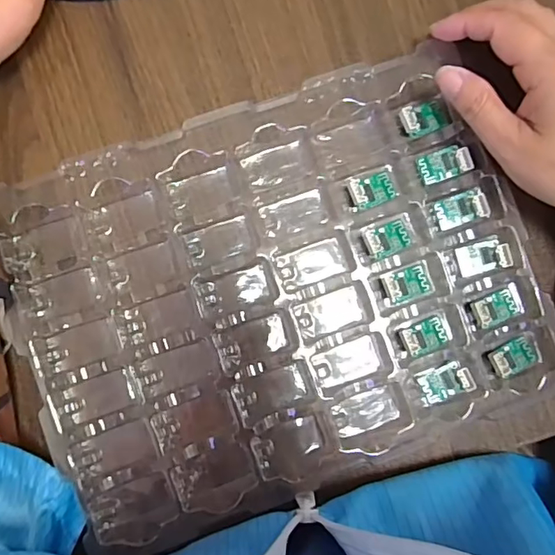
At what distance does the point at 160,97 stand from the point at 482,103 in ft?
0.583

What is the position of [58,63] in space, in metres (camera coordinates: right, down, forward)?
(-0.125, -0.123, 0.297)

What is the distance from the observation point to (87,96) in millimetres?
297

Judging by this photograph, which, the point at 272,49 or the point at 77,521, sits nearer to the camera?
the point at 77,521

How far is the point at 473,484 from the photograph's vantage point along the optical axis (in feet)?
0.862

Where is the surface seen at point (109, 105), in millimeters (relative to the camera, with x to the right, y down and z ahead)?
(-97, -99, 297)

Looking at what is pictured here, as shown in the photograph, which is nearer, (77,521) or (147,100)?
(77,521)

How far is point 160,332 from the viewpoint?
11.28 inches

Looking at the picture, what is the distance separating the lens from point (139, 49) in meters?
0.300

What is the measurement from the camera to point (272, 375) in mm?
289

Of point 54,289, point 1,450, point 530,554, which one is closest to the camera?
point 530,554

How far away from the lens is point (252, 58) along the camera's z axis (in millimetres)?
303

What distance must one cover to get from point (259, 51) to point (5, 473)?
0.860 ft

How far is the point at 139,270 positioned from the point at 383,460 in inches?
6.97

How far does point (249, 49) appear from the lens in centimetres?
30.3

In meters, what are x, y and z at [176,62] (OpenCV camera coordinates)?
(-0.059, -0.125, 0.301)

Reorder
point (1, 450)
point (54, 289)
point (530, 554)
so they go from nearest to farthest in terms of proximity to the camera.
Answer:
point (530, 554), point (1, 450), point (54, 289)

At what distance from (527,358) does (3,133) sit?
0.327 metres

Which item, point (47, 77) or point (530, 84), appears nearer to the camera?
point (530, 84)

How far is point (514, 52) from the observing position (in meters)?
0.257

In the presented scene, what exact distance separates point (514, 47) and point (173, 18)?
0.616 ft

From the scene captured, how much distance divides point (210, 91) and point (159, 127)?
0.119 ft

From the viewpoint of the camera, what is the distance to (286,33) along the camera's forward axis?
0.306 metres
